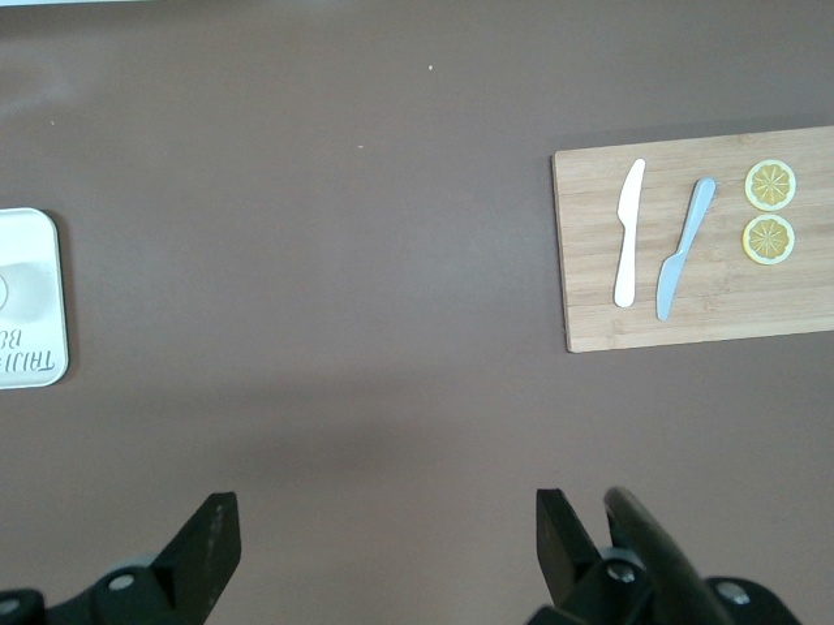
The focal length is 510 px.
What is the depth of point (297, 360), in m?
0.616
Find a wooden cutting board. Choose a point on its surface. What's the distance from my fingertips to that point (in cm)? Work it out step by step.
Where the fingertips would meet: pixel (387, 498), depth ≈ 16.4 cm
Wooden cutting board: pixel (727, 296), depth ≈ 59.0 cm
Forward = object depth − fingertip depth = 59.0 − 16.4 = 42.6 cm
Right of the fingertips ≈ 37.3 cm
Down from the fingertips ≈ -8.1 cm
Total distance = √(forward² + right² + down²) = √(42.6² + 37.3² + (-8.1)²) = 57.2 cm
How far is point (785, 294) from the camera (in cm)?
58.9
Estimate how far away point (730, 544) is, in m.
0.607
